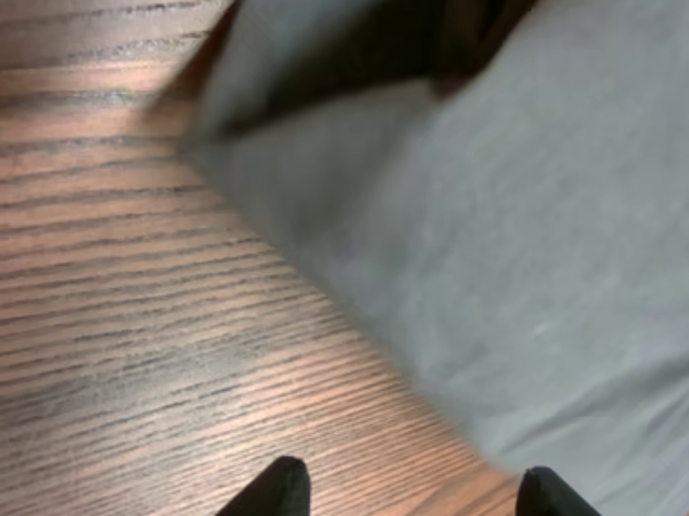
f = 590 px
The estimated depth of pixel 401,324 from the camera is 190 millimeters.
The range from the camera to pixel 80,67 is 134 millimeters.
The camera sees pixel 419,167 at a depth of 171 millimeters.
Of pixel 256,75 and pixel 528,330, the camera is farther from pixel 528,330.
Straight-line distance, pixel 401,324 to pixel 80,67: 112 millimeters.
